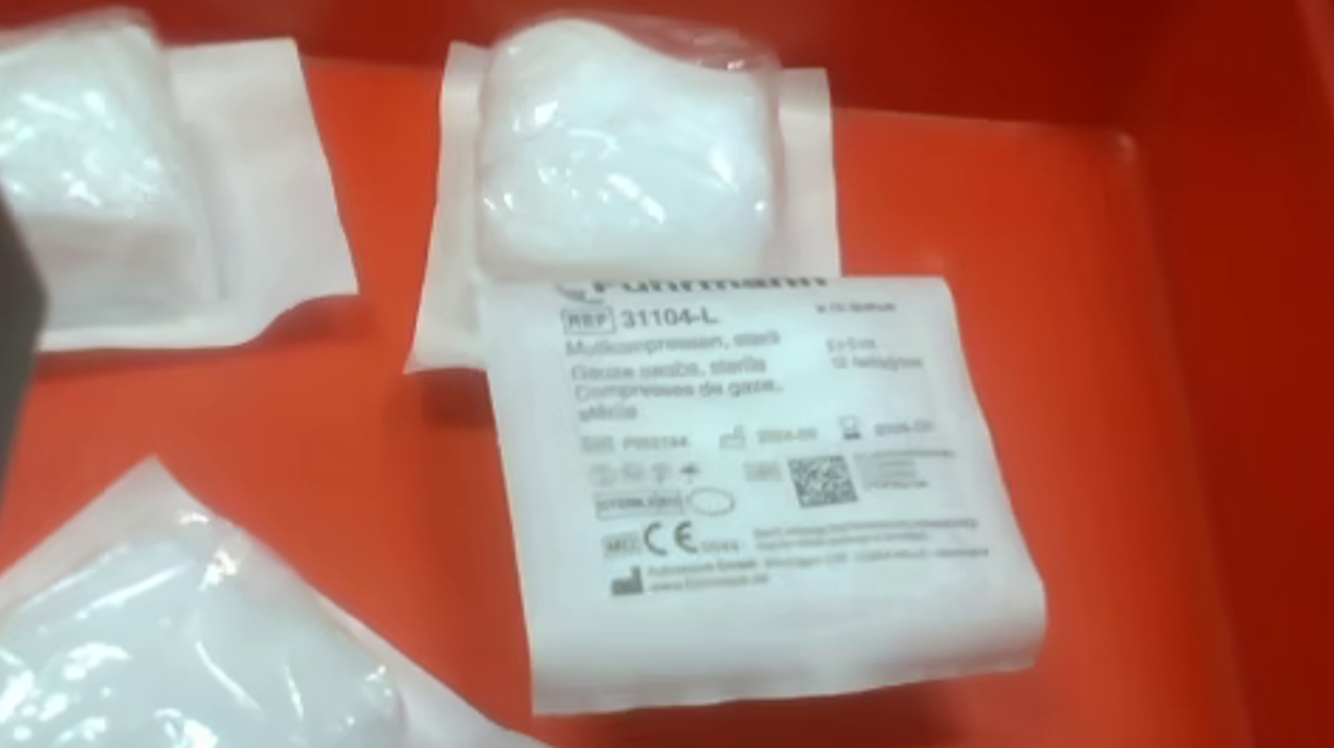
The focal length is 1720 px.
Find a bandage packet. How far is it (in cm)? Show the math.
Position in the image: (751, 474)
Opposite edges: (511, 502), (996, 465)
Size in pixels = √((996 − 511)² + (502 − 465)²) = 486 px
True size ≈ 7.0 cm
Distance from the camera = focal length × true size / size in pixels = 1720 × 7.0 / 486 = 24.8 cm
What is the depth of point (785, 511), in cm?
23.5
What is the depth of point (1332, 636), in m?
0.237
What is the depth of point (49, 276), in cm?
26.7
